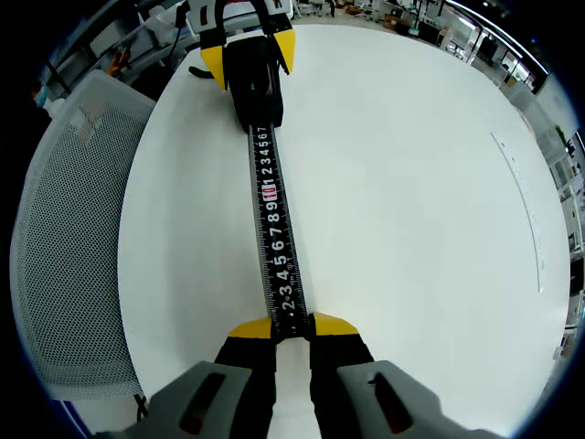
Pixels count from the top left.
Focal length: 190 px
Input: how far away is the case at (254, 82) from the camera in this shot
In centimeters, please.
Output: ~12.2 cm
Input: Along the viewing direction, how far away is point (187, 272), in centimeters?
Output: ~13.6 cm
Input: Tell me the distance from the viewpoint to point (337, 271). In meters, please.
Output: ~0.133 m
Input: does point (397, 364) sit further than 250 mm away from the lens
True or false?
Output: false
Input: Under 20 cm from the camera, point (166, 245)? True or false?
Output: true
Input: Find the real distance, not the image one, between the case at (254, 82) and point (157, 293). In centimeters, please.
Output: ~19.6 cm
